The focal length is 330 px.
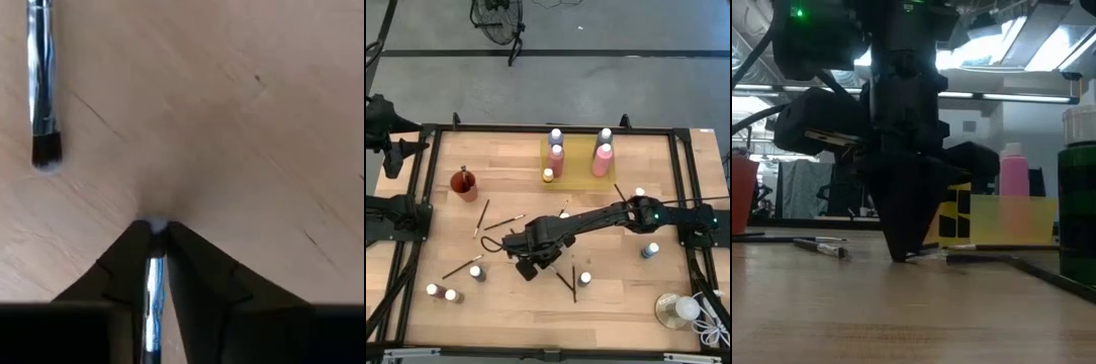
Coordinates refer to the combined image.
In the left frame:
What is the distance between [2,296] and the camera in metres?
0.12

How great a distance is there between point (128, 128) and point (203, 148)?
0.02m

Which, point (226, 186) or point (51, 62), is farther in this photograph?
point (226, 186)

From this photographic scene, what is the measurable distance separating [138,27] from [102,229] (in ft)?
0.21

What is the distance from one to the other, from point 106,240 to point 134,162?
0.03 meters

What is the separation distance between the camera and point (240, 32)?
84mm

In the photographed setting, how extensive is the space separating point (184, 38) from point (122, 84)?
2.0 cm

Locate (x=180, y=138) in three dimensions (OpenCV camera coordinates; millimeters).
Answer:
(-1, -13, 96)

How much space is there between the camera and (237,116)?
94 mm

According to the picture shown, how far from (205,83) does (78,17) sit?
37mm

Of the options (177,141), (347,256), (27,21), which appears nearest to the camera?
(27,21)

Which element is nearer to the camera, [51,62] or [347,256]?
[51,62]

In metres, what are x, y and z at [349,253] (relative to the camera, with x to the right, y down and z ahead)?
(0.055, 0.024, 0.120)

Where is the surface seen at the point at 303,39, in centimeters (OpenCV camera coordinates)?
(3.0, -3.5, 8.7)

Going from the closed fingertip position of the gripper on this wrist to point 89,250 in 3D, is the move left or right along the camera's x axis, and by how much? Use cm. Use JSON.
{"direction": "left", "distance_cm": 2.5}

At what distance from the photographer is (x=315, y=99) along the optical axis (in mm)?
94

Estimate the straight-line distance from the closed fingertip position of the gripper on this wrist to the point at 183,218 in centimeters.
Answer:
1.0

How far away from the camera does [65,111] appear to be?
8.9 centimetres

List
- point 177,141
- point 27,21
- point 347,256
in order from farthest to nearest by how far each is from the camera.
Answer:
point 347,256
point 177,141
point 27,21

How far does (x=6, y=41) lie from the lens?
7.9cm

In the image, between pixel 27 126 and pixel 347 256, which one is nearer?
pixel 27 126

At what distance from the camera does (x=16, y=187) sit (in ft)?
0.32

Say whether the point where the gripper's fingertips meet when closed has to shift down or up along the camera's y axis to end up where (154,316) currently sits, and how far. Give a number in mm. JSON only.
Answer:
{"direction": "down", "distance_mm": 31}

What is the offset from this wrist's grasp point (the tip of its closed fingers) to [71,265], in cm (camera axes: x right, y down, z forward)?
(-3.3, 1.3, 0.5)

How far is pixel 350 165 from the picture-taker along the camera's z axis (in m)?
0.10

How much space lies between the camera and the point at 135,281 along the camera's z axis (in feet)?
0.21
